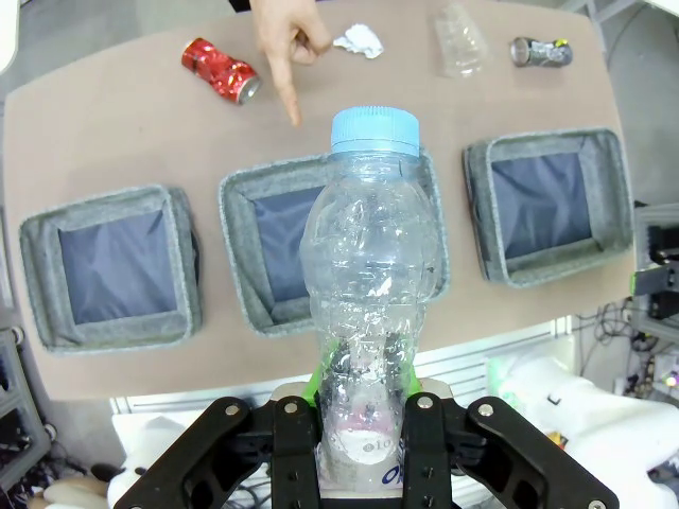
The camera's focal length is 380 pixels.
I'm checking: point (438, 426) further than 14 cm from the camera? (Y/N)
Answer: N.
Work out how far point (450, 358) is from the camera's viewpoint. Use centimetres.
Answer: 76.4 cm.
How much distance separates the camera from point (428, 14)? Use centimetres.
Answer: 54.9 cm.
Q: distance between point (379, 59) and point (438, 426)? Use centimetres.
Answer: 58.0 cm.
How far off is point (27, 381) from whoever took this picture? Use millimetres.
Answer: 1338 mm.
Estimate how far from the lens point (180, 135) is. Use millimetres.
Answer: 532 mm.
